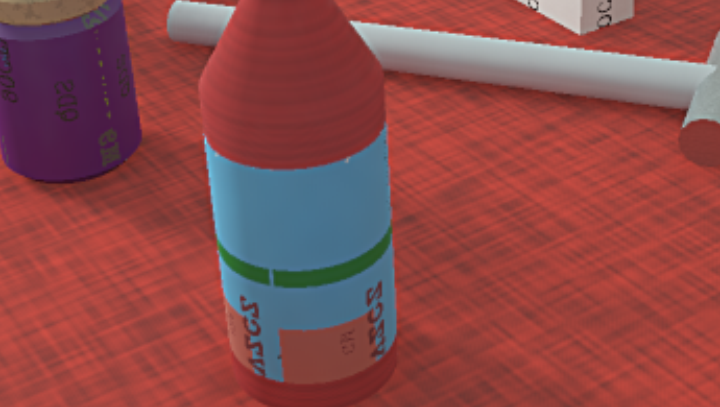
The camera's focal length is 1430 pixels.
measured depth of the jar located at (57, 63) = 674 millimeters
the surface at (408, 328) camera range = 604 millimeters
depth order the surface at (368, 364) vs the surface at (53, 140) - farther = The surface at (53, 140)
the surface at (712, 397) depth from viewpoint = 559 millimeters
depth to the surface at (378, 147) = 520 millimeters
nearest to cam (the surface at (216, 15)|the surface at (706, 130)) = The surface at (706, 130)
